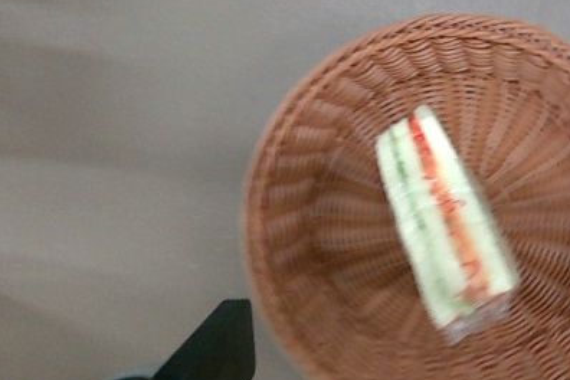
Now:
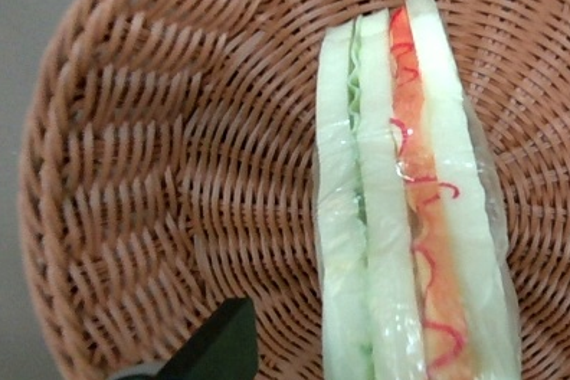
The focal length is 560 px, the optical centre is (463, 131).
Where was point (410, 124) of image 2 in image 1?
[433, 176]
